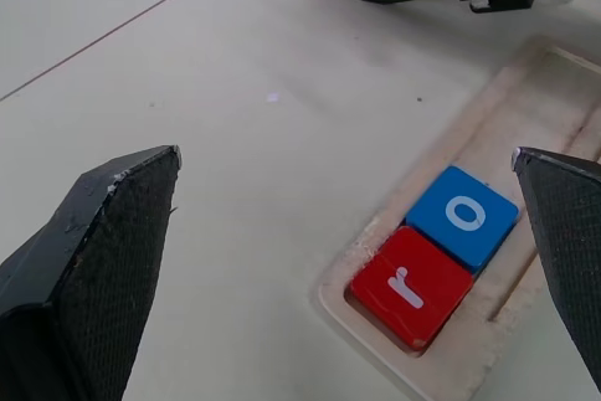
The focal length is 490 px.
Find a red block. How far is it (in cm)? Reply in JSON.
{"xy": [411, 287], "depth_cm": 16.6}
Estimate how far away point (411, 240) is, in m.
0.176
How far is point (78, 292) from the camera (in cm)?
6.1
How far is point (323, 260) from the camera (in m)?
0.183
